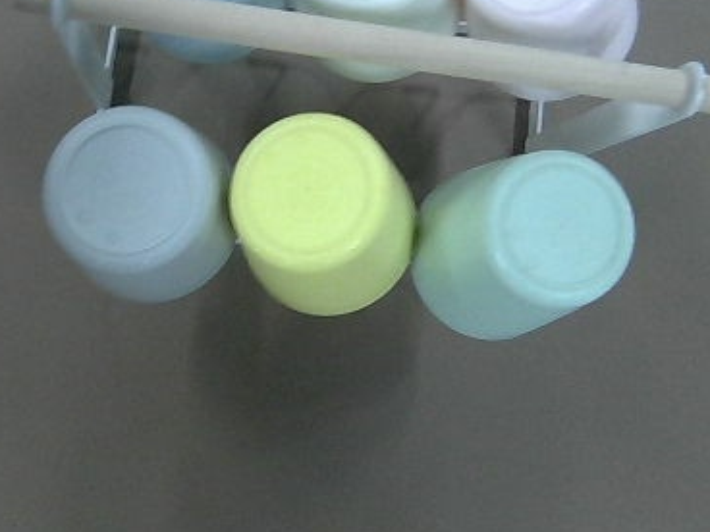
depth at the point at (263, 423): 45.8 cm
the point at (247, 369) z distance from camera: 45.8 cm
closer to camera (the point at (683, 513) vs the point at (548, 249)): the point at (548, 249)
true distance the point at (701, 270) to the point at (263, 423): 25.0 cm
the point at (379, 531) to the point at (548, 249) straight line: 21.0 cm
